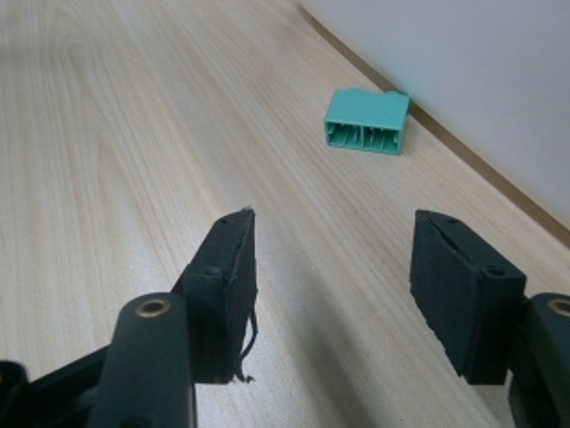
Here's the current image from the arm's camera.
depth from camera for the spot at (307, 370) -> 0.121 metres.
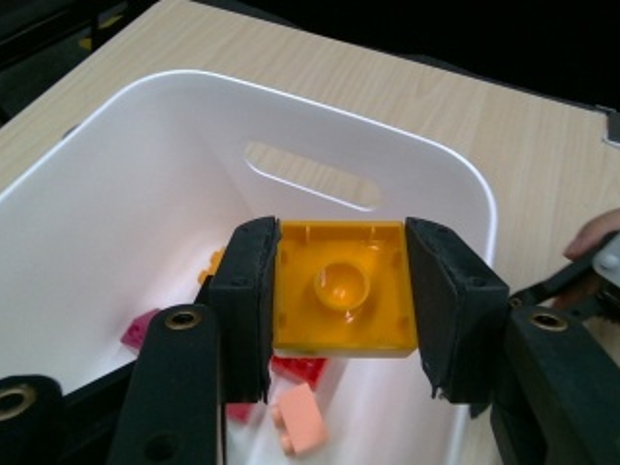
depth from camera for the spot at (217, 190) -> 0.275 metres.
